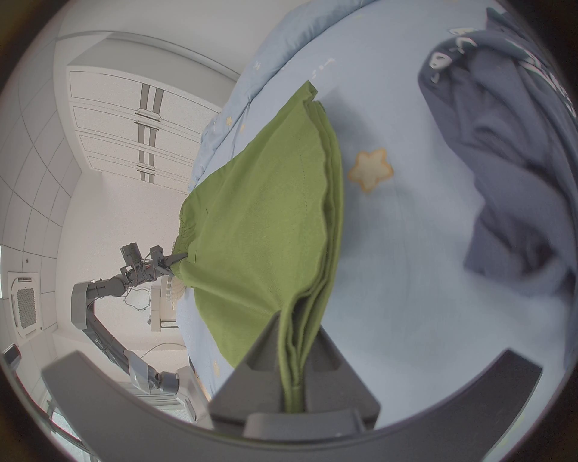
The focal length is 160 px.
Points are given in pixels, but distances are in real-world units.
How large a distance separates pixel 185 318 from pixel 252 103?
825mm

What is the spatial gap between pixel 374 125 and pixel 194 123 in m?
1.428

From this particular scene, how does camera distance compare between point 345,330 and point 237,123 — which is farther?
point 237,123

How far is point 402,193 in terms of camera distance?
0.079 m

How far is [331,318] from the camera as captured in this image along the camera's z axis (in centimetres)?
9.6

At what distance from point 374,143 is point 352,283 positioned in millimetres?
101

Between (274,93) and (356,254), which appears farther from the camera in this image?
(274,93)

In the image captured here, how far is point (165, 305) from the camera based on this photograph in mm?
2350

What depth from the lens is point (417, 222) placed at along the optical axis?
0.230ft

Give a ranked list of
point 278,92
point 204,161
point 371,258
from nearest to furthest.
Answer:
point 371,258, point 278,92, point 204,161

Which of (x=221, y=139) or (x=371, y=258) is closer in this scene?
(x=371, y=258)

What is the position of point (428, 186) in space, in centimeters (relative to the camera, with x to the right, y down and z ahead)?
(7.9, -2.6, 6.7)

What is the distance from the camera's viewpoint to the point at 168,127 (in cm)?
94.7

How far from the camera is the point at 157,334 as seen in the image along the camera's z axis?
204.7 centimetres

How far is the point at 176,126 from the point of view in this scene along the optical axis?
0.964m

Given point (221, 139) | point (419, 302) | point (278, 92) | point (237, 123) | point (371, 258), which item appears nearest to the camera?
point (419, 302)

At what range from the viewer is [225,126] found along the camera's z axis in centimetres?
52.8

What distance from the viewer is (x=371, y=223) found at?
0.091m

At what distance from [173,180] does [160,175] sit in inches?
7.38

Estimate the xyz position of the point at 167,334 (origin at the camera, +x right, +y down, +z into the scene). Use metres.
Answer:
(-2.292, 1.949, 2.165)

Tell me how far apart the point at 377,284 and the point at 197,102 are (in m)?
1.371

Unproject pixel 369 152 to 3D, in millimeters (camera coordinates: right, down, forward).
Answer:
(60, -58, 99)

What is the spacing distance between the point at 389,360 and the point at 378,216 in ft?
0.284
